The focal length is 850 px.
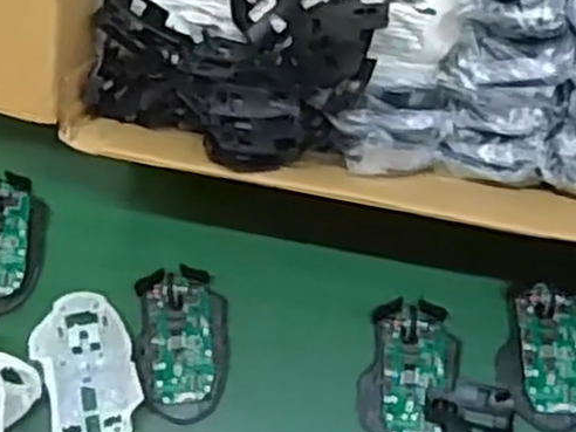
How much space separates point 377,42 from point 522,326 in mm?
240

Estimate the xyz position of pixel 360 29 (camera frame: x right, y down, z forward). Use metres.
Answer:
(0.048, -0.123, 0.557)

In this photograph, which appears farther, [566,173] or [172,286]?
[172,286]

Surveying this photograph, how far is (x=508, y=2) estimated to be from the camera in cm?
54.5

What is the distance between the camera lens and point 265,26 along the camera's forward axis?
0.606 metres

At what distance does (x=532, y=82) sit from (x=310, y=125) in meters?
0.150

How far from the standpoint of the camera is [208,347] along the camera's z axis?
63.8 cm

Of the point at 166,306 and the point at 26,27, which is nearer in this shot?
the point at 26,27

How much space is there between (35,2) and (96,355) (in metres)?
0.255

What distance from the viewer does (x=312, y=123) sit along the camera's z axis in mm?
571

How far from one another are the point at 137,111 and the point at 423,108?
19.8 centimetres

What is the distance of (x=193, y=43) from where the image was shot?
60.5 cm

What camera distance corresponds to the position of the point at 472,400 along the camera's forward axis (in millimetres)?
615

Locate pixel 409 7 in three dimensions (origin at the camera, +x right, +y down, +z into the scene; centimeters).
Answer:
(8.6, -14.7, 59.3)

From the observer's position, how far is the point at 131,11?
589 millimetres

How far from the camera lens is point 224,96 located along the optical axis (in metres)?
0.557

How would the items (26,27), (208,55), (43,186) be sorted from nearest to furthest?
(26,27) < (208,55) < (43,186)

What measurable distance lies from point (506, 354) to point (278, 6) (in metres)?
0.308

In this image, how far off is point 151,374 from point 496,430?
256 mm

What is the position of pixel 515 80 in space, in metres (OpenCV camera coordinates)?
(0.151, -0.090, 0.557)

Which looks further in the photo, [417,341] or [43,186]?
[43,186]

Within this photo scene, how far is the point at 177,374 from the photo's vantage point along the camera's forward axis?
2.056 feet

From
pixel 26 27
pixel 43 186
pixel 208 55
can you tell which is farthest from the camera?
pixel 43 186
